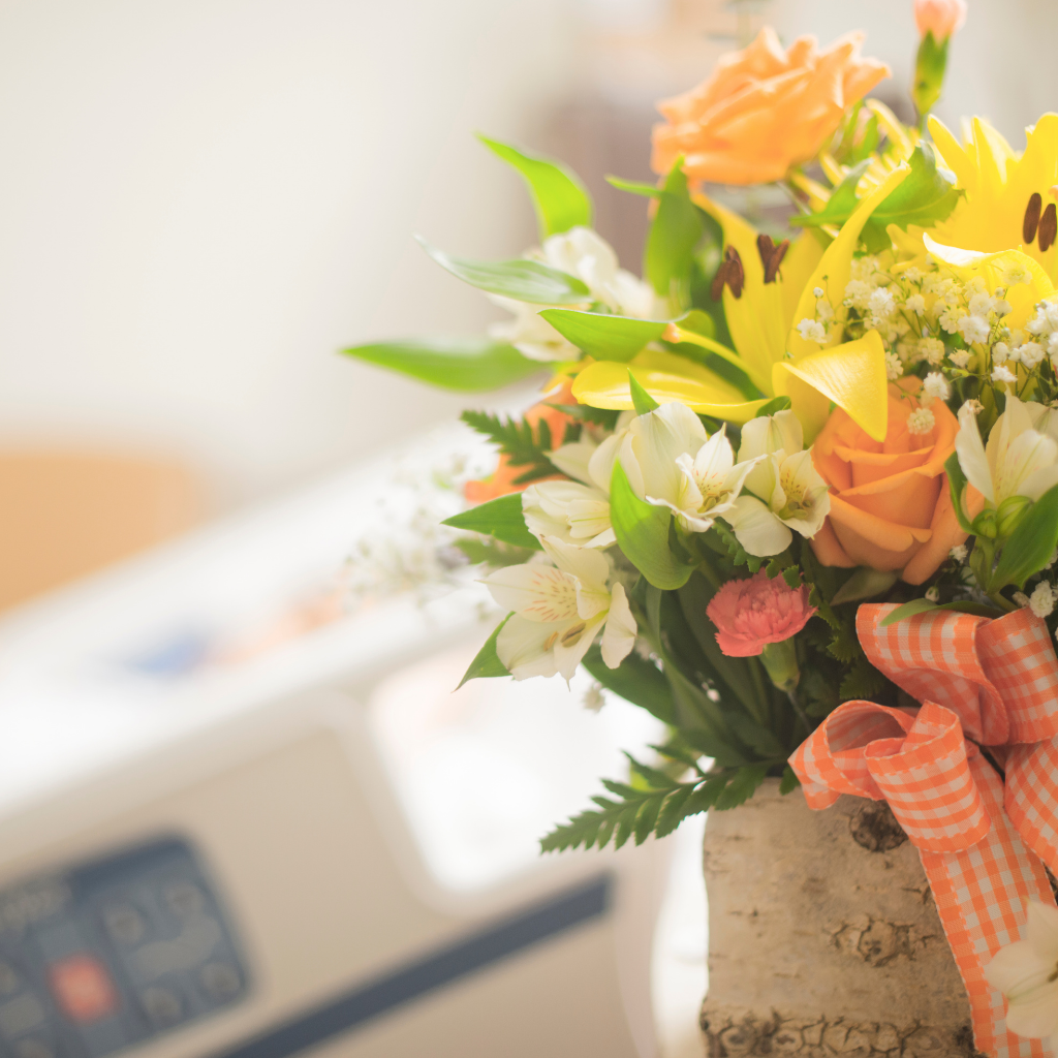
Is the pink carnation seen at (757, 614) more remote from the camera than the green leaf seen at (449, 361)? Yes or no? no
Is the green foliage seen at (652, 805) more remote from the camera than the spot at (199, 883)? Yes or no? no
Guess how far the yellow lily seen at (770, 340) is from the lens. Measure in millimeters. 430 millimeters
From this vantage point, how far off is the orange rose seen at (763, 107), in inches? 17.4 inches
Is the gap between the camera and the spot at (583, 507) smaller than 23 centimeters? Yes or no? no
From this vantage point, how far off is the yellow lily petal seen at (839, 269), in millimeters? 410 millimeters
